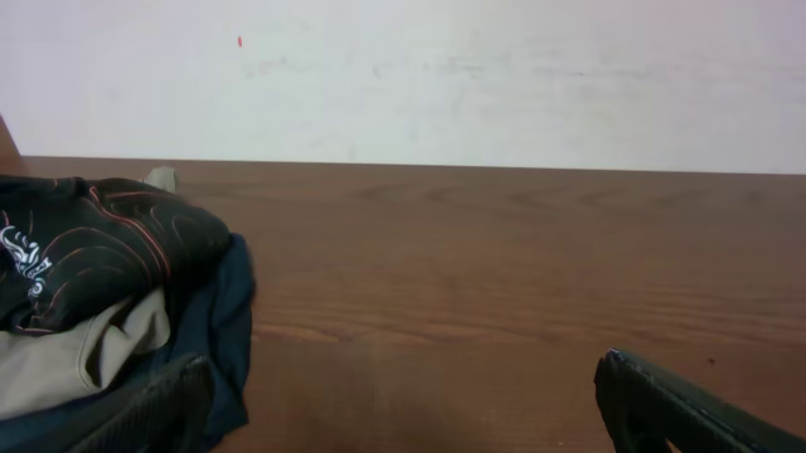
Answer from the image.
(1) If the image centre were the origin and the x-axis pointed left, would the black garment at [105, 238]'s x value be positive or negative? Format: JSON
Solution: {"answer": "positive"}
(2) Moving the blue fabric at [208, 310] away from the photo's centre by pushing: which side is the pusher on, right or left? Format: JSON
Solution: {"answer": "right"}
